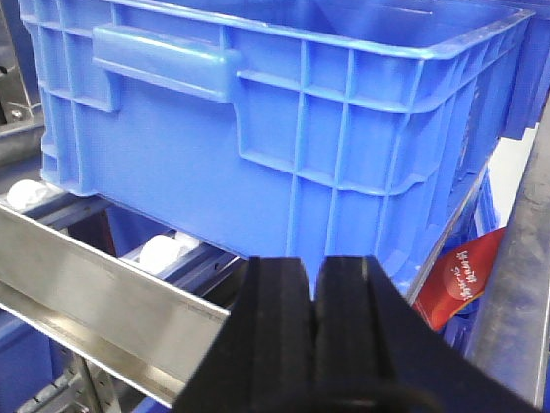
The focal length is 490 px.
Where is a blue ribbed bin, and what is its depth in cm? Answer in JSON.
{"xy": [295, 126], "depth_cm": 26.5}
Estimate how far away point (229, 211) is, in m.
0.317
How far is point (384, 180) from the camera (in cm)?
25.7
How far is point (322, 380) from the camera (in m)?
0.071
